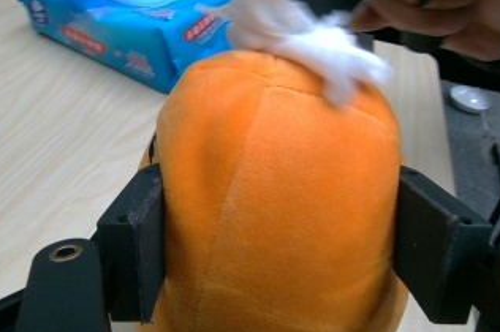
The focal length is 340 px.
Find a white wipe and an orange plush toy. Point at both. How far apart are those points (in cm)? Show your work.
White wipe: at (276, 27), depth ≈ 8.3 cm
Orange plush toy: at (280, 160), depth ≈ 7.5 cm
Offset across the image ≈ 3.2 cm
Depth offset = 8.3 - 7.5 = 0.8 cm
Distance = √(offset across the image² + depth offset²) = √(3.2² + 0.8²) = 3.3 cm
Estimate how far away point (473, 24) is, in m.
0.186
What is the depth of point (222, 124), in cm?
7.8
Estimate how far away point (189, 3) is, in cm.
30.5
